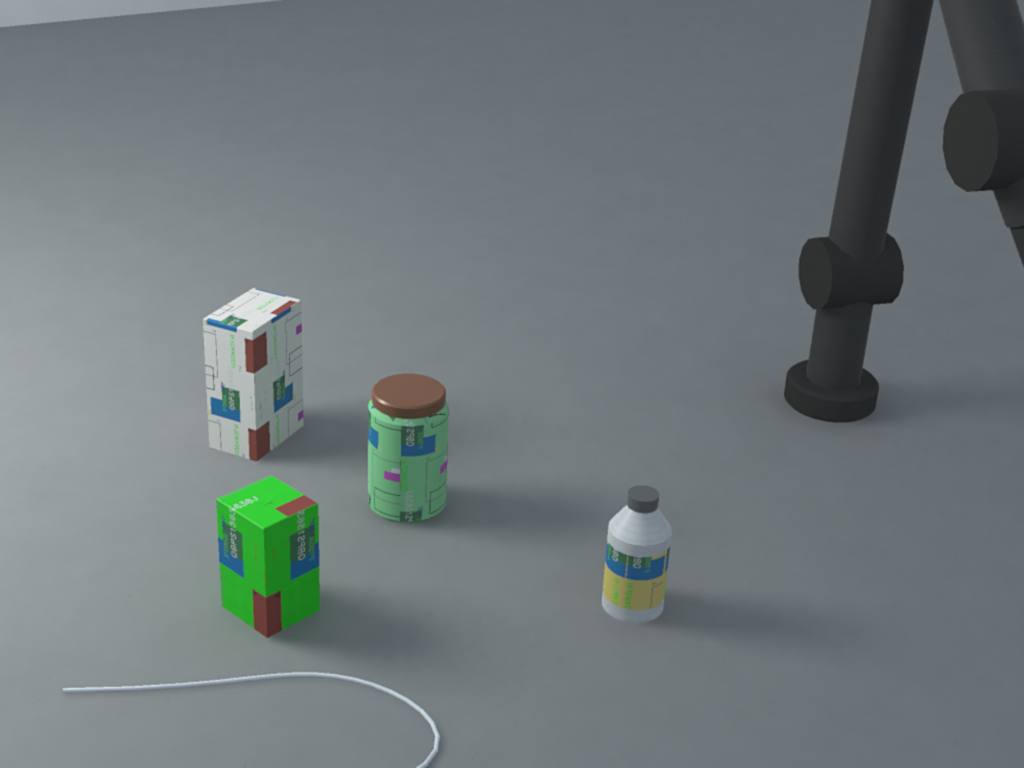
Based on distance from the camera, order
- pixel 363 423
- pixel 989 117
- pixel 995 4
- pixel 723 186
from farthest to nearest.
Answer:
pixel 723 186
pixel 363 423
pixel 995 4
pixel 989 117

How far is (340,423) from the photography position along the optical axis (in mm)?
1809

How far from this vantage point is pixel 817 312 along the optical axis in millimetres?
1853

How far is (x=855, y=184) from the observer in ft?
5.734

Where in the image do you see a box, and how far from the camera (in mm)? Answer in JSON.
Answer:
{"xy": [254, 373], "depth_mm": 1670}

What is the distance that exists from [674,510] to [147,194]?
1177mm

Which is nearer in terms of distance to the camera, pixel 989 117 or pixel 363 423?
pixel 989 117

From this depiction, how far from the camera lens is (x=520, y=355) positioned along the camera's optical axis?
78.45 inches

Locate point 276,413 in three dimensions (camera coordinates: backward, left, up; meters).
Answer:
(-1.735, 0.268, -0.034)

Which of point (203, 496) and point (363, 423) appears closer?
point (203, 496)

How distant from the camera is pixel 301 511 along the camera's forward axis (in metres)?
1.407

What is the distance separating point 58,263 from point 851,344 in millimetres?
1125

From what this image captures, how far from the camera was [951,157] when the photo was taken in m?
1.357

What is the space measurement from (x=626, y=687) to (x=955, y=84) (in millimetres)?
2224

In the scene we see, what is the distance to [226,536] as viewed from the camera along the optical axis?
4.684ft

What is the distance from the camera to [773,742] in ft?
4.386

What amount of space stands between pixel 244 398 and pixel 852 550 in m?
0.682

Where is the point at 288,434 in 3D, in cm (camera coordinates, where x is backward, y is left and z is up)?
(-177.1, 26.0, -5.9)
